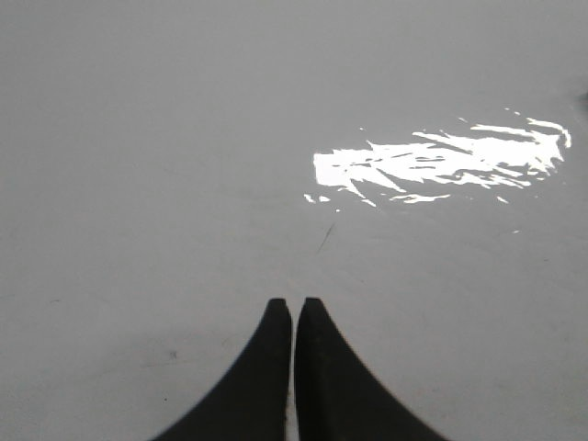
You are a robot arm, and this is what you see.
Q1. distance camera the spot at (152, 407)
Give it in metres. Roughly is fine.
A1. about 0.18 metres

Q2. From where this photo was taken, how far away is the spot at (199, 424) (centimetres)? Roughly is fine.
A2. about 6 centimetres

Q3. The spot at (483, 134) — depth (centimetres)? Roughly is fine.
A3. about 23 centimetres

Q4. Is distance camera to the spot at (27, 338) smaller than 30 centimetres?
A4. yes

